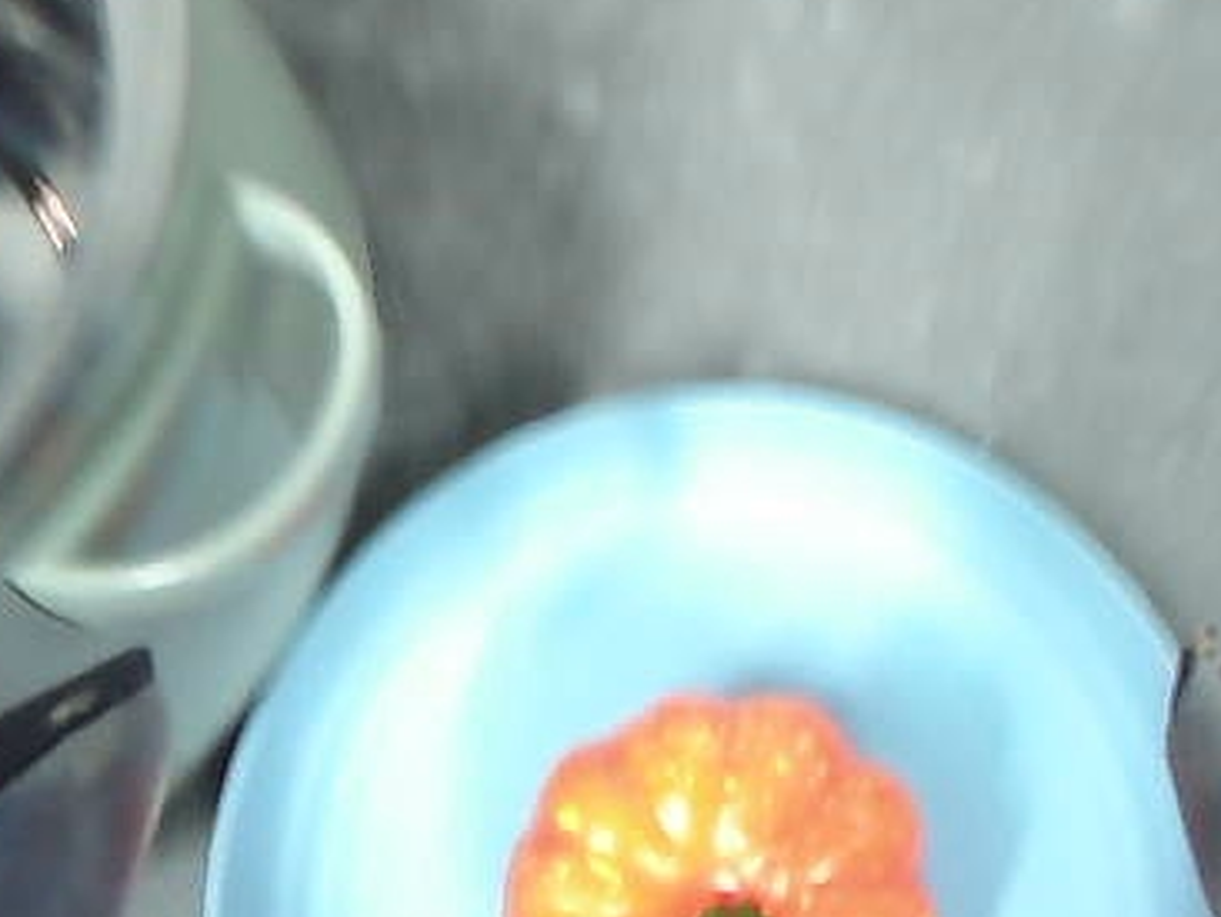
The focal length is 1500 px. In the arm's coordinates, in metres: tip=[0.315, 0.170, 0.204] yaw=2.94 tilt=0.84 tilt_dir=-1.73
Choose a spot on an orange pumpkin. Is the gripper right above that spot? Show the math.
Orange pumpkin: at (715, 901)
Going straight down, the gripper lands at: (696, 913)
Error right in the image ~ 0.003 m
Error up in the image ~ 0.002 m
Image right, in the arm's axes = (cos(yaw), sin(yaw)) = (cos(2.94), sin(2.94)) = (-0.980, 0.200)
Image up, in the arm's axes = (-sin(yaw), cos(yaw)) = (-0.200, -0.980)
Move = error right * image right + error up * image up = 0.003 * (-0.980, 0.200) + 0.002 * (-0.200, -0.980) = (-0.003, -0.001) m
New position = tip + move = (0.315, 0.170) + (-0.003, -0.001) = (0.312, 0.169) m
Distance to move = sqrt((-0.003)**2 + (-0.001)**2) = 0.003 m
Lined up (within 0.02 m)? 0.003 < 0.02, so yes
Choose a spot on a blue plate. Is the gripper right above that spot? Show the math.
Blue plate: at (728, 538)
Going straight down, the gripper lands at: (696, 913)
Error right in the image ~ 0.006 m
Error up in the image ~ 0.087 m
Image right, in the arm's axes = (cos(yaw), sin(yaw)) = (cos(2.94), sin(2.94)) = (-0.980, 0.200)
Image up, in the arm's axes = (-sin(yaw), cos(yaw)) = (-0.200, -0.980)
Move = error right * image right + error up * image up = 0.006 * (-0.980, 0.200) + 0.087 * (-0.200, -0.980) = (-0.023, -0.084) m
New position = tip + move = (0.315, 0.170) + (-0.023, -0.084) = (0.292, 0.086) m
Distance to move = sqrt((-0.023)**2 + (-0.084)**2) = 0.087 m
Lined up (within 0.02 m)? 0.087 >= 0.02, so no
